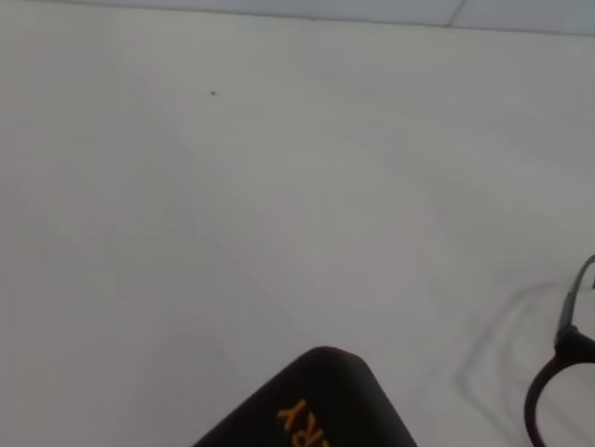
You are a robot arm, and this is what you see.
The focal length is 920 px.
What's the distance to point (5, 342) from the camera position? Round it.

11 in

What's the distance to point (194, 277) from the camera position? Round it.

14 in

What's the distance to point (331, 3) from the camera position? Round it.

22 in

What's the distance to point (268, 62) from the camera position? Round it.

20 in

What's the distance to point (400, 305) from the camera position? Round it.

15 in

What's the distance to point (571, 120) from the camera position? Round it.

25 in

